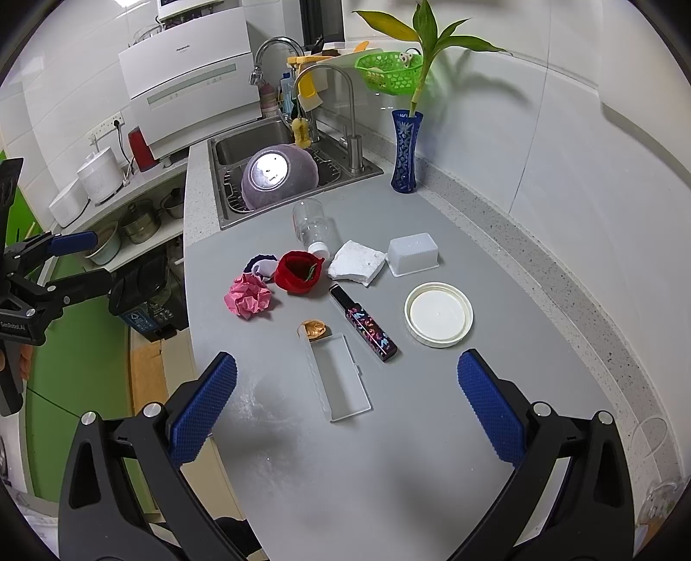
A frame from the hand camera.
- pixel [493, 297] further than 20 cm from cam
Answer yes or no.
- yes
- Which one's further back, pixel [180, 190] or pixel [477, 269]?
- pixel [180, 190]
- Between pixel [405, 116] and pixel [559, 297], which is further from where the shot was taken?
- pixel [405, 116]
- Please report the distance between the lens and pixel [502, 180]. Use cm.
- about 37.0 cm
